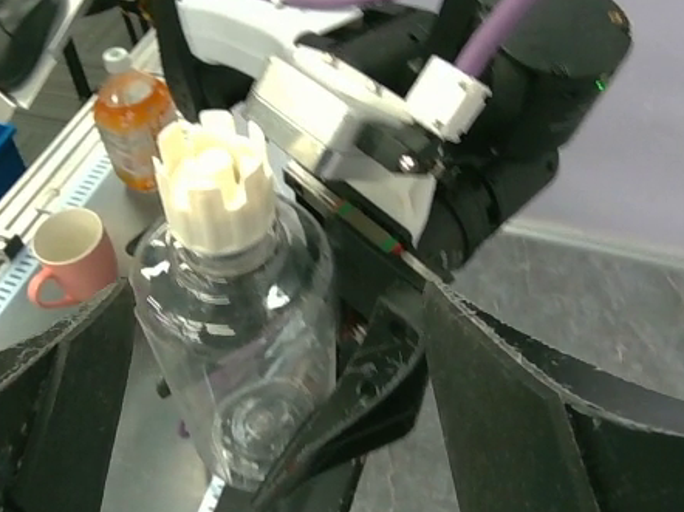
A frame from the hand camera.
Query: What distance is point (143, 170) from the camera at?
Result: 79.9 centimetres
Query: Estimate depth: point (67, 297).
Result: 70.7 centimetres
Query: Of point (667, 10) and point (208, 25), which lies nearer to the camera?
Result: point (208, 25)
